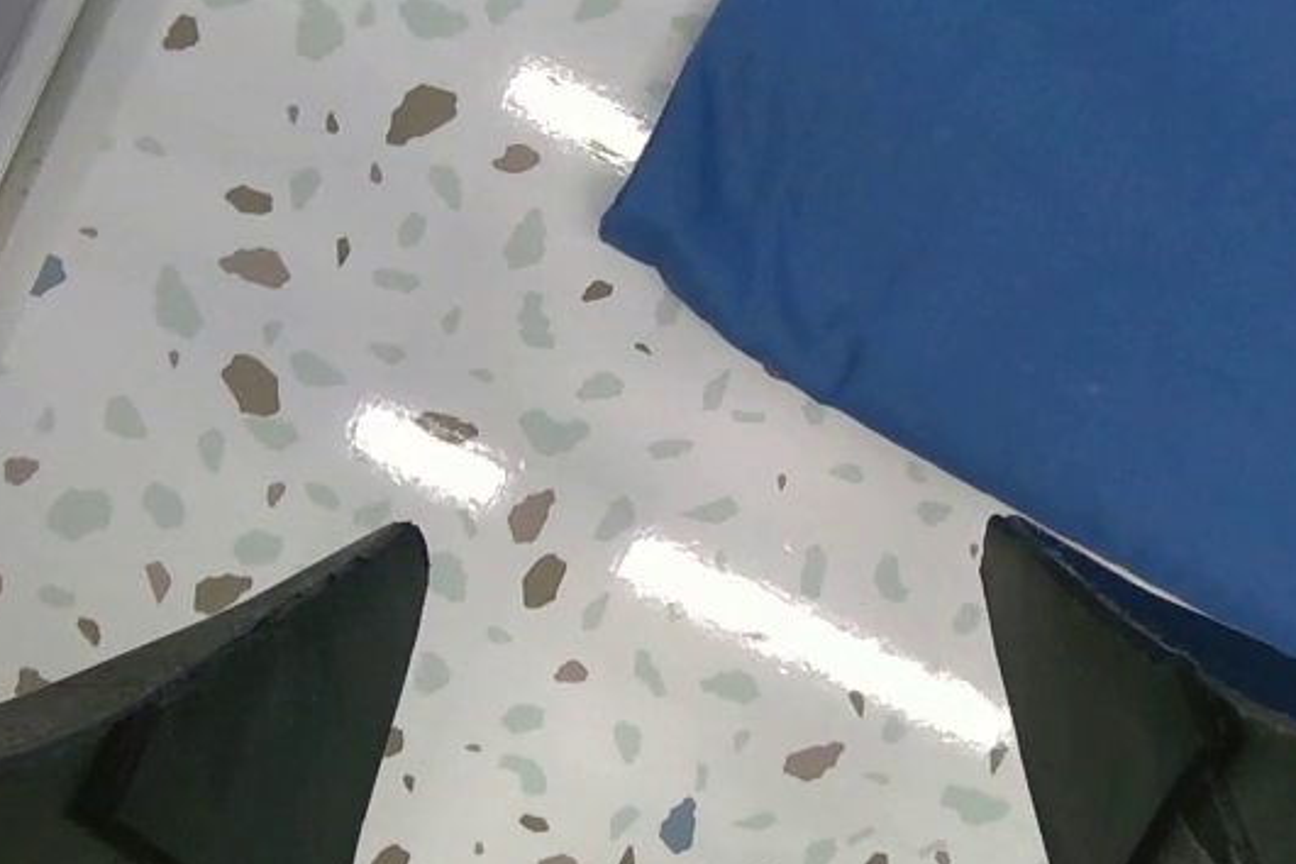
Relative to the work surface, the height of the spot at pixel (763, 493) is 0.0 inches.
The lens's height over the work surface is 12.2 inches.
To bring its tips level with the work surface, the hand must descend 6.6 inches.
